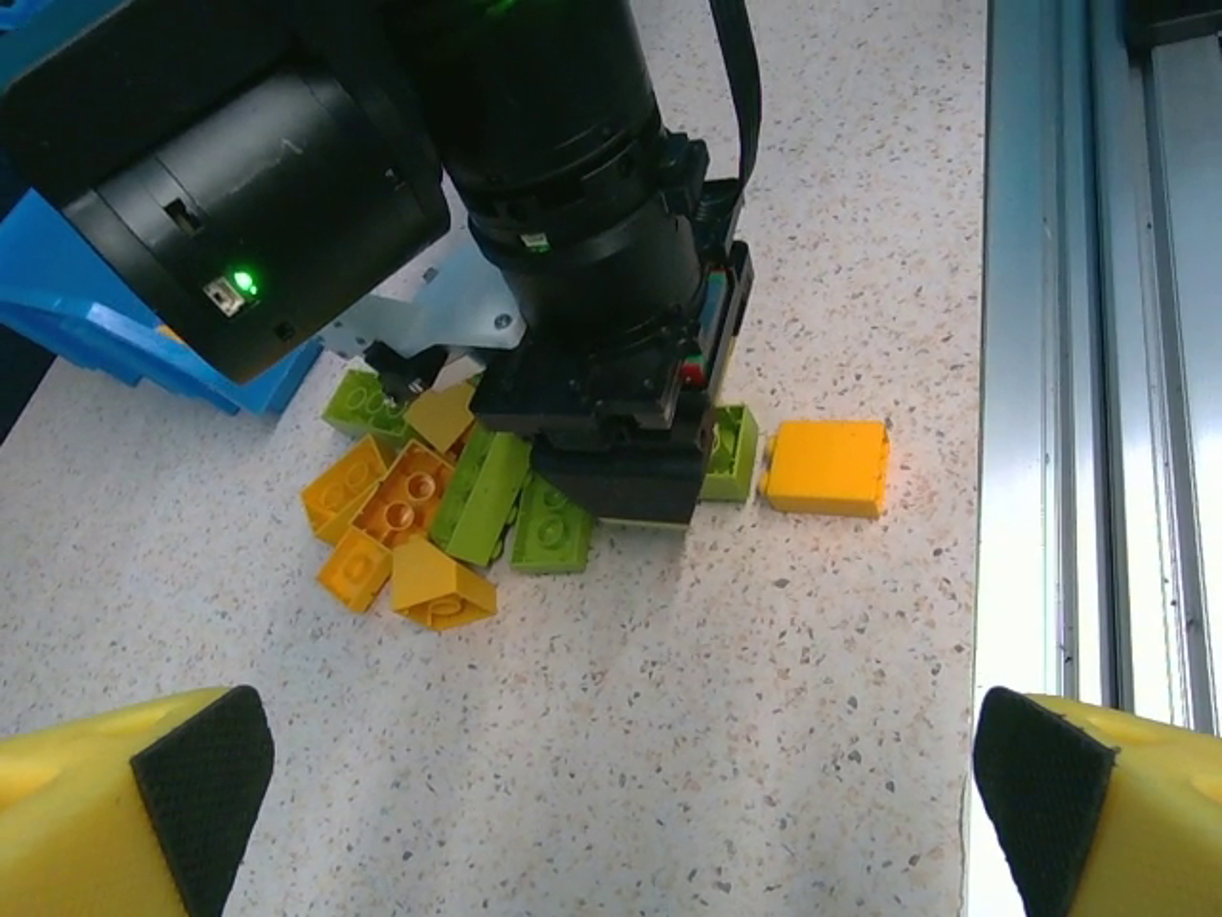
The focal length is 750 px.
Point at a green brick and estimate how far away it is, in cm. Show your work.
Position in the image: (732, 463)
Endpoints: (725, 500), (738, 405)
Span in the image = sqrt((738 - 725)**2 + (500 - 405)**2) = 96 px
Real span ~ 3.7 cm
Depth = focal length * real span / span in the image = 750 * 3.7 / 96 = 28.9 cm
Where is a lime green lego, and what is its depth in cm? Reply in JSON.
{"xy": [554, 533], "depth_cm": 31.1}
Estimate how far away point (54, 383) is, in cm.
60.2
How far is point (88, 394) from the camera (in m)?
0.566
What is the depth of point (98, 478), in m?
0.504
